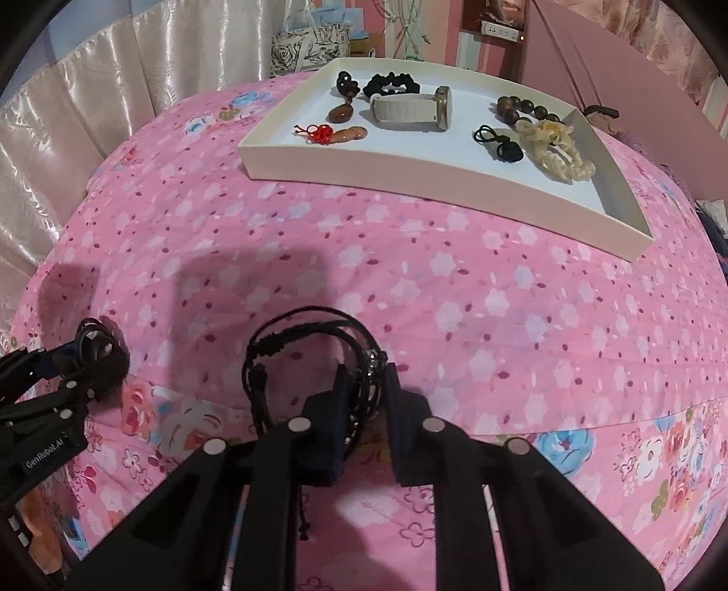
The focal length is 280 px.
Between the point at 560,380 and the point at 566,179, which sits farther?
the point at 566,179

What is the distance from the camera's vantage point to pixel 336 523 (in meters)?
0.095

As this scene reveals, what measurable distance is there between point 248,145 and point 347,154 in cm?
7.5

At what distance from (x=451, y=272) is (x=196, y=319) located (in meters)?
0.151

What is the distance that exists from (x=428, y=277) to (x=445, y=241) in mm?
29

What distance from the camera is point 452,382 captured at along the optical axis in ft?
0.413

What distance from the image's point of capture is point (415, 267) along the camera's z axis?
0.510ft

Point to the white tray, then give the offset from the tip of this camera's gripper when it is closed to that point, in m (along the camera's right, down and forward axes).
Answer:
(410, 180), offset (0.028, -0.113, 0.038)

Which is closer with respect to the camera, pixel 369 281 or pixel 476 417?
pixel 476 417

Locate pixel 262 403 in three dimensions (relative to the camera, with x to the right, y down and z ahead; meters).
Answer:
(-0.047, 0.048, 0.117)

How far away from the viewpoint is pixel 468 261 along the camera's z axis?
6.17 inches

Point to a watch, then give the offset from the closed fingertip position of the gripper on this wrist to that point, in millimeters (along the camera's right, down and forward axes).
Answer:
[410,109], offset (37, -195, 64)

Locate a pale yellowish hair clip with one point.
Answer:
[553,146]

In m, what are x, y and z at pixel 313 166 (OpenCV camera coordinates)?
(-0.035, -0.091, 0.175)

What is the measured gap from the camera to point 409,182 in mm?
169

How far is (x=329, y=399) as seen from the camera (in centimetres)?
9.0

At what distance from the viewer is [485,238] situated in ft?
0.540

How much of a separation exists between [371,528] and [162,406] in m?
0.128

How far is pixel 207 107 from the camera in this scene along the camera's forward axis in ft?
0.928

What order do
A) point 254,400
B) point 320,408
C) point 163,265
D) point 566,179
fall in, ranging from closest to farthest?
point 320,408
point 254,400
point 163,265
point 566,179

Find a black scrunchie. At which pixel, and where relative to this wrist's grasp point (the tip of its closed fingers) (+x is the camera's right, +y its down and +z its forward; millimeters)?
[387,84], offset (26, -288, 128)
